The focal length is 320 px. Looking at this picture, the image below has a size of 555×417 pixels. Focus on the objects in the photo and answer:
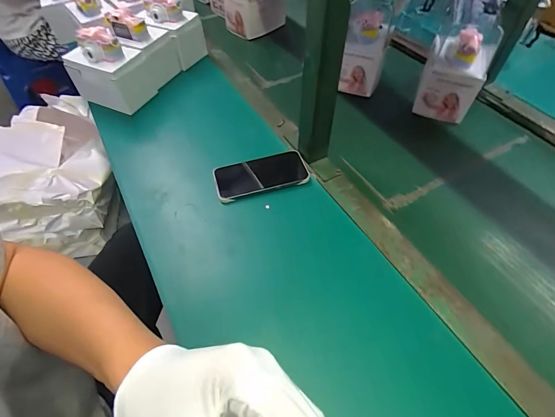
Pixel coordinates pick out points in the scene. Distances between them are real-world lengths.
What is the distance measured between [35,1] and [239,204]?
54.35 inches

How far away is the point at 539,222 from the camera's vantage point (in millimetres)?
504

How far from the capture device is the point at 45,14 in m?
0.85

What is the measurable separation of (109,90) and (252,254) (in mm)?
468

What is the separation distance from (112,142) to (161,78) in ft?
0.62

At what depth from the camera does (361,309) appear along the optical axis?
20.03 inches

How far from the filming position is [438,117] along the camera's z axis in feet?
2.22

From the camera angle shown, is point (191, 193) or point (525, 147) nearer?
point (191, 193)

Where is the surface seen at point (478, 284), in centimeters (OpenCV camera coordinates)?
(28.8, 10.9, 47.0)

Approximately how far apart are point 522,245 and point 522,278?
0.06 metres

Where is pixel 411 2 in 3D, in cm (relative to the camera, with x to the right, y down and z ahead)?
(34.5, -53.2, 84.3)

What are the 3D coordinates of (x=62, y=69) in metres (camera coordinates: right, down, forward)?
(-0.936, -0.603, 1.386)

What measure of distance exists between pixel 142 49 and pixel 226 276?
1.690 feet

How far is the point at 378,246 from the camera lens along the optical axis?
0.49 metres

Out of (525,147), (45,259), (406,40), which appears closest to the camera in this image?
(45,259)

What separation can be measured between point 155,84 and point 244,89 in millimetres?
200

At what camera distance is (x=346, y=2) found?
37.9cm

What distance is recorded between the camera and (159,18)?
0.74 metres

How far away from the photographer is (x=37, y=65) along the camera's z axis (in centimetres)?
139.9

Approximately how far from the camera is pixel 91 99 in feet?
2.32

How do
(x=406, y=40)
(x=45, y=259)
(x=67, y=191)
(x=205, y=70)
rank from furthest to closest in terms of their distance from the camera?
(x=67, y=191), (x=406, y=40), (x=205, y=70), (x=45, y=259)

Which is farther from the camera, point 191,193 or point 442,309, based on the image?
point 191,193
